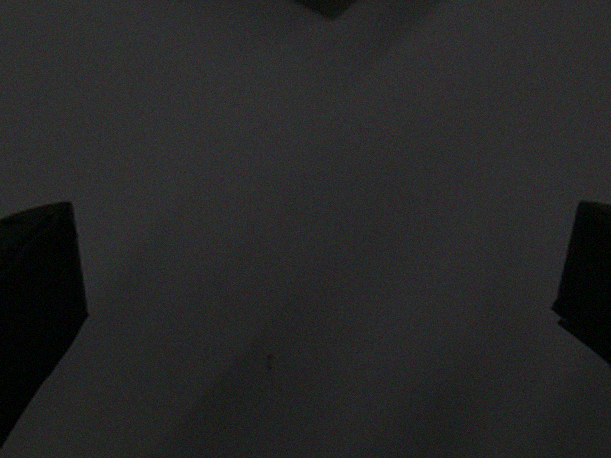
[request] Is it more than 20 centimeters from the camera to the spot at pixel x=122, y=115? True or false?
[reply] false
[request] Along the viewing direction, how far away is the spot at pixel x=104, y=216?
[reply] about 15.1 centimeters
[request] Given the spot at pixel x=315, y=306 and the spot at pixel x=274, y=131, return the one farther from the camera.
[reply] the spot at pixel x=274, y=131
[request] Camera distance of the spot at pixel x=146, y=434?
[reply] about 12.1 centimeters
